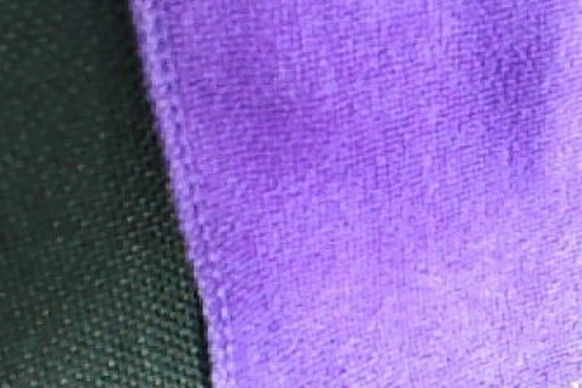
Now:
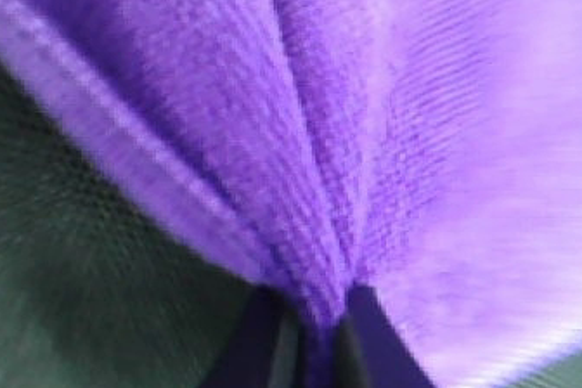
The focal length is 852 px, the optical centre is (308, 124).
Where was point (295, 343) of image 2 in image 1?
on the gripper
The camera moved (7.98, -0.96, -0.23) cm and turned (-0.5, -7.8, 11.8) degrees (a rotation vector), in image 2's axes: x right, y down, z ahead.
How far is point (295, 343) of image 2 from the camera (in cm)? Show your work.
Same point in image 1: it moves with the camera, so can't triangulate
Estimated depth: about 10.1 cm
